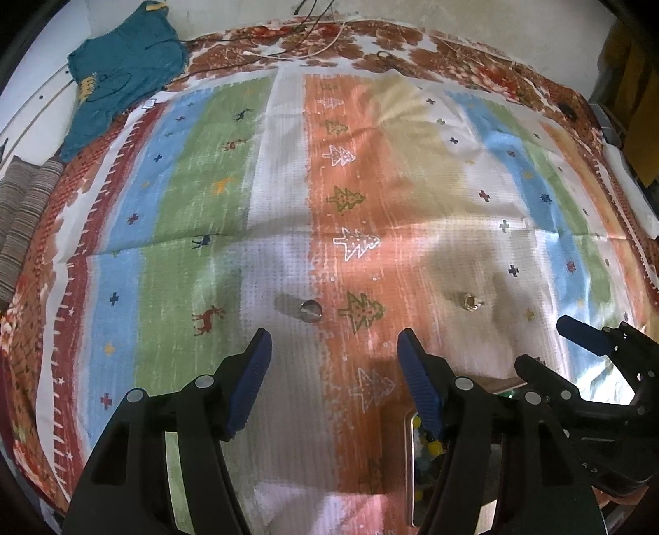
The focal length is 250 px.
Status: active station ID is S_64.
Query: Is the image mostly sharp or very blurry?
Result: Mostly sharp
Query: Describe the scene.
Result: A cloth with colourful stripes and small tree and animal motifs is spread over a brown floral fabric. Two small shiny objects lie on it, and black gripper arms with blue-tinted tips reach in from the bottom and right. A teal cloth lies at the upper left.
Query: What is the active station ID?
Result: The active station ID is S_64.
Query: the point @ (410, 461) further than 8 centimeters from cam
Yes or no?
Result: yes
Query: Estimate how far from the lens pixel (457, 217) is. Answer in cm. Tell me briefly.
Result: About 24.9 centimeters.
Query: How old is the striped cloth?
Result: Can't tell from a photo
